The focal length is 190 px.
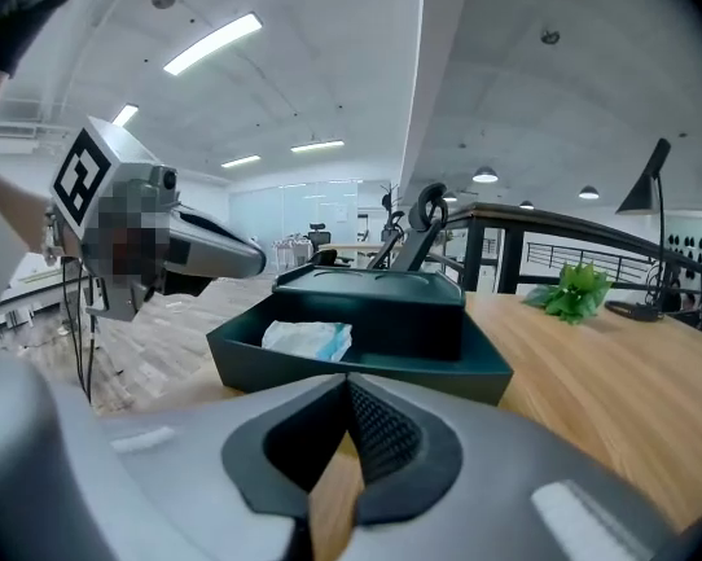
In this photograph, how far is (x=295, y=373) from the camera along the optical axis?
0.15m

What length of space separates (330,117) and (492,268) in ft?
23.94

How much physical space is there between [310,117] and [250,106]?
1351mm

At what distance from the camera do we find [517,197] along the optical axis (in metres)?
5.15

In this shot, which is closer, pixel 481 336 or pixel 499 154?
pixel 481 336

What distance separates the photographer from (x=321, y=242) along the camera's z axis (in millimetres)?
4148

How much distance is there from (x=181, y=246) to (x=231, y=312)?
252.8 centimetres

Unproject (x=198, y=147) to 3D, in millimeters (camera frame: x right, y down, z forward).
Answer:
(-4393, -3859, 4145)

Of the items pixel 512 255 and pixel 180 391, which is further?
pixel 512 255

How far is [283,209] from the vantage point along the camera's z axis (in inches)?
208.07

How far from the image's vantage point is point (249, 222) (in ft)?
18.10

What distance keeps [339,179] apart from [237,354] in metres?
5.54

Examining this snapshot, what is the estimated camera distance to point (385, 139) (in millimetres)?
4379

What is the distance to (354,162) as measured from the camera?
4745mm

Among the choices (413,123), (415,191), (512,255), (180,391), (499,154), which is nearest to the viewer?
(180,391)

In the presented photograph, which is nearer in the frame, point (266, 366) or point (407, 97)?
point (266, 366)

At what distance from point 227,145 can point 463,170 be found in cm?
720.9

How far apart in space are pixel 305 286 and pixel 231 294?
324.4 cm

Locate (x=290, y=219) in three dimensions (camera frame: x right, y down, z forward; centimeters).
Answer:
(-171.2, -173.4, 532.0)

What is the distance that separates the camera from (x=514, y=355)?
0.698ft

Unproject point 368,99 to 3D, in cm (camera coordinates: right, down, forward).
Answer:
(36.6, -363.4, 309.4)

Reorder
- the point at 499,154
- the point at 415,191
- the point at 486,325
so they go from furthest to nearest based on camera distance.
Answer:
1. the point at 415,191
2. the point at 499,154
3. the point at 486,325

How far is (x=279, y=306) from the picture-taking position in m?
0.26
